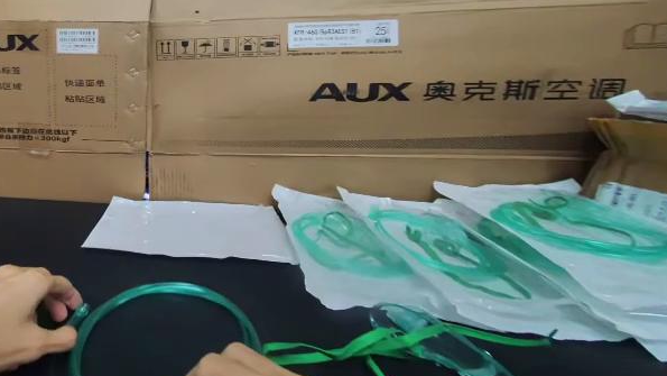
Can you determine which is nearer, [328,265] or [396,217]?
[328,265]

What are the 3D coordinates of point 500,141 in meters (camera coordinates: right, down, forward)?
(0.214, -0.095, 0.641)

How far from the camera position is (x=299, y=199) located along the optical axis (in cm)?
58.1

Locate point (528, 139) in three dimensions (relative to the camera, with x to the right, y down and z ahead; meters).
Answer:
(0.247, -0.100, 0.650)

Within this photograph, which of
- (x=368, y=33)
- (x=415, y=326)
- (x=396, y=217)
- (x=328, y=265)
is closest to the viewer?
(x=415, y=326)

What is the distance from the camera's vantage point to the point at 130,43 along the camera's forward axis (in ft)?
1.337

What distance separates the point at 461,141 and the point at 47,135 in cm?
61.4

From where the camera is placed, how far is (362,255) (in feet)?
1.663

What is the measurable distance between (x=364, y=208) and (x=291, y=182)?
0.344 feet

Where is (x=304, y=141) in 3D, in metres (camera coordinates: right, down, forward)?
(-0.035, -0.085, 0.557)

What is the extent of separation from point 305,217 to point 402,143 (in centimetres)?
19.9

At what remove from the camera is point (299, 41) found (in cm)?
48.5

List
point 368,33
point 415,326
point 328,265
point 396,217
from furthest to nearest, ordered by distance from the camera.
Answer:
point 396,217, point 368,33, point 328,265, point 415,326

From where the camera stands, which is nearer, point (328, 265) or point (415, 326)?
point (415, 326)

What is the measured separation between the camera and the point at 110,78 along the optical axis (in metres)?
0.423

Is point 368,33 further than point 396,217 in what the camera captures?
No

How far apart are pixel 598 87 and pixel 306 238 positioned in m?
0.468

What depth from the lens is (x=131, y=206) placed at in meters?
0.499

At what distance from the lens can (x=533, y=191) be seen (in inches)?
25.76

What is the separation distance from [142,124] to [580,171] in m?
0.623

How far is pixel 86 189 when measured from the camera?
0.490 m

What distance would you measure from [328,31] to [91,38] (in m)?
0.340

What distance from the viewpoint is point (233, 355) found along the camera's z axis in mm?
246
